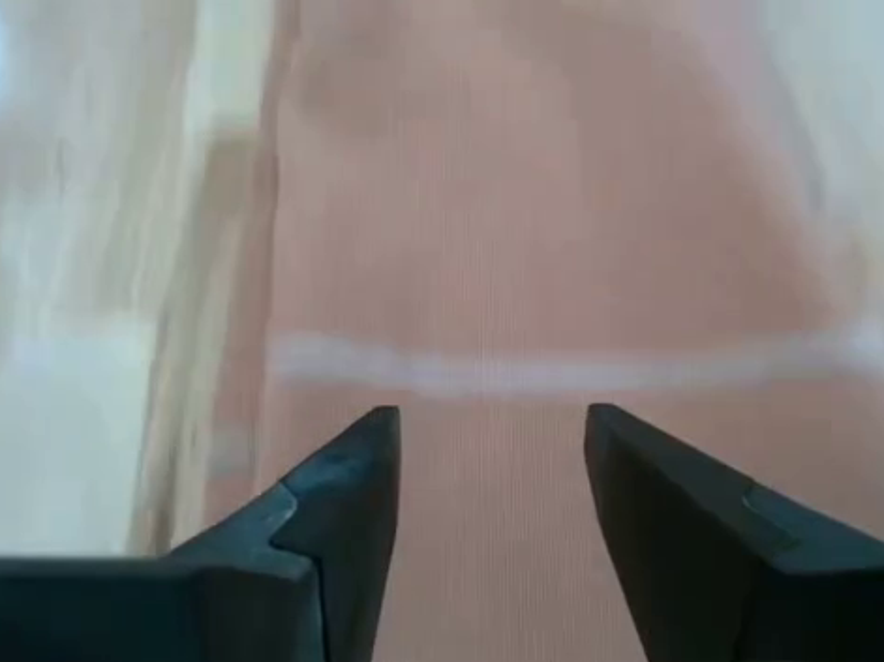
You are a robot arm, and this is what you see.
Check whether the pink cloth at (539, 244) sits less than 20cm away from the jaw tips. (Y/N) Y
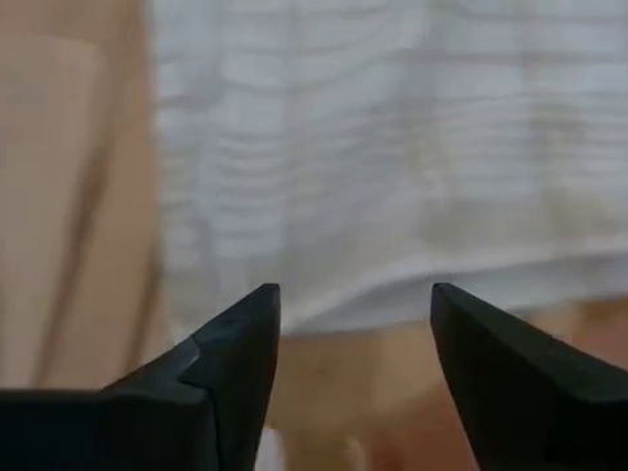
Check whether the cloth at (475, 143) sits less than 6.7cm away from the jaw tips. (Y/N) N
